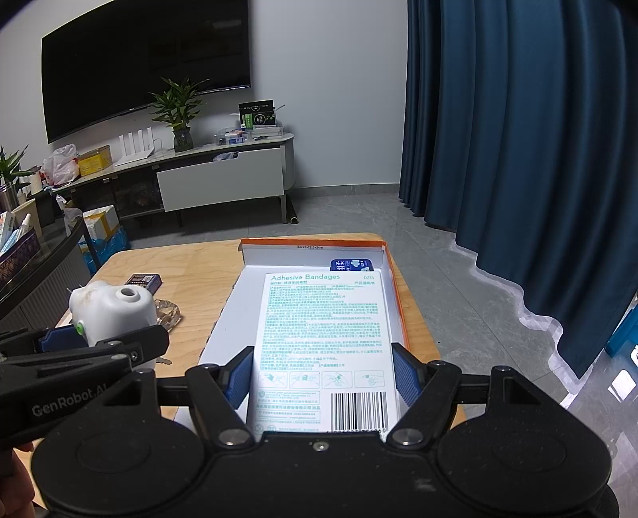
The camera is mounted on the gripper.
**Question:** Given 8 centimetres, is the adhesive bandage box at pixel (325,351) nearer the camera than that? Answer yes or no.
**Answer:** no

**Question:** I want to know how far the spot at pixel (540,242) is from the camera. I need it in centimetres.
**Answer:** roughly 85.5 centimetres

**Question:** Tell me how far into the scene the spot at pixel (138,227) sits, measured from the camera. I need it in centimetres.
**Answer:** roughly 158.0 centimetres

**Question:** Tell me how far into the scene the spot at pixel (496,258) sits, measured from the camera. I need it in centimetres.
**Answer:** roughly 106.8 centimetres

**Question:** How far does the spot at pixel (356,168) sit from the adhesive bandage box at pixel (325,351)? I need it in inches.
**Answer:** roughly 72.8 inches

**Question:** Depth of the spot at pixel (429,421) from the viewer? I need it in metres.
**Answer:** roughly 0.061 metres

